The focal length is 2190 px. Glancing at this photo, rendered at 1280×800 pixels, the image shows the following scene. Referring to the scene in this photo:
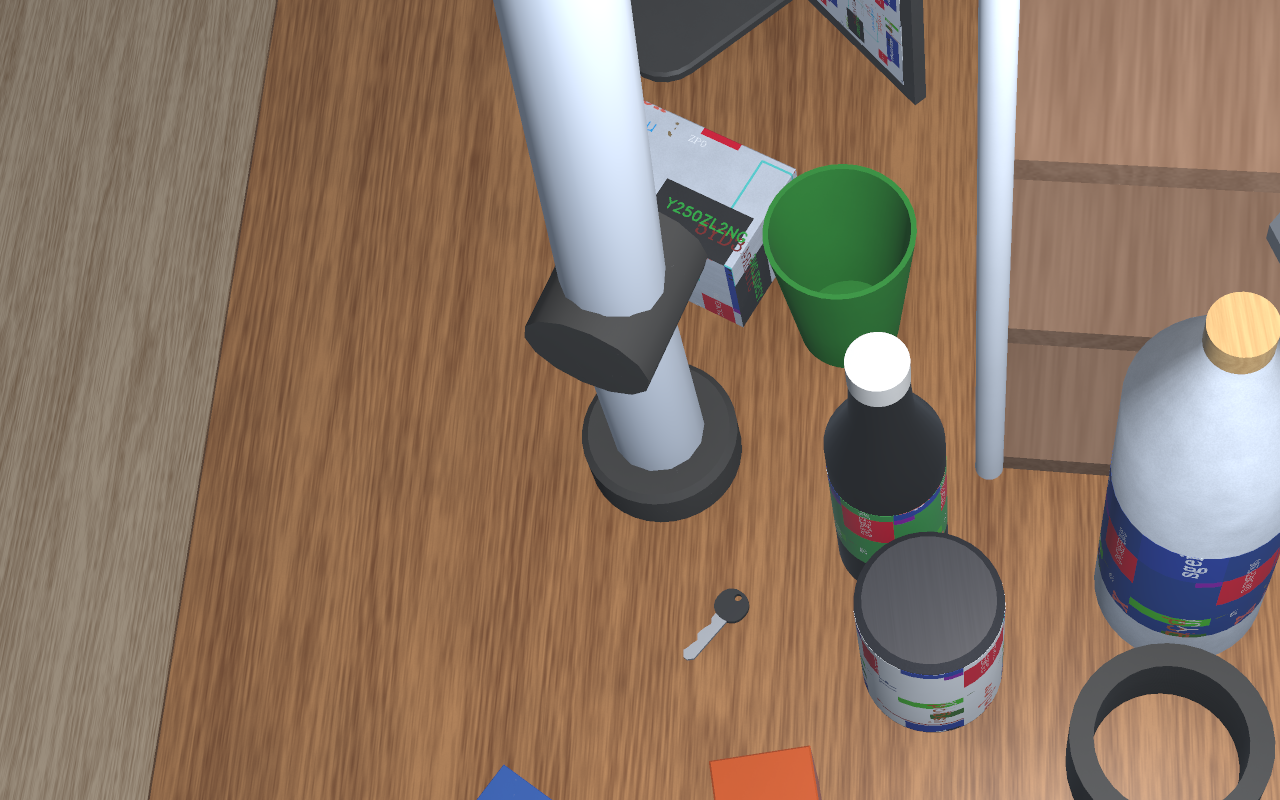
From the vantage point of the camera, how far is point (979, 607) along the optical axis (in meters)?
1.066

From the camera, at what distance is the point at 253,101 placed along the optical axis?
7.787ft

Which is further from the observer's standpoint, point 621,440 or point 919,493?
point 621,440

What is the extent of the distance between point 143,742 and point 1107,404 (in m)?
1.190

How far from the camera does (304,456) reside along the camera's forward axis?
4.177ft

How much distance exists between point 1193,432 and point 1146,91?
14.5 centimetres

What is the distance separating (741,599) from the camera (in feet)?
3.927

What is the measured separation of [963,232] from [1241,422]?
0.378 meters

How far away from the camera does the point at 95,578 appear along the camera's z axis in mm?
2163

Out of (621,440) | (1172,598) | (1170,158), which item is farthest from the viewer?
(621,440)

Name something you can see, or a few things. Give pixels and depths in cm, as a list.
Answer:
- key (720,618): 119.5 cm
- can (930,630): 106.4 cm

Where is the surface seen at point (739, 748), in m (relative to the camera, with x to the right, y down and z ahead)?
(0.053, 0.185, 1.166)

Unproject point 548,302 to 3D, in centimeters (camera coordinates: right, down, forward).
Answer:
(-4.3, -4.6, 104.0)

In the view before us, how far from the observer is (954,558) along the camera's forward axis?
1078mm

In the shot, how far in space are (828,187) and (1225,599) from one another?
30.6 cm

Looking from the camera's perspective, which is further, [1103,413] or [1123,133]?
[1103,413]

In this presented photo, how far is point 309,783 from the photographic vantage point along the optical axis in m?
1.191

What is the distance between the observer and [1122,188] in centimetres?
107.6
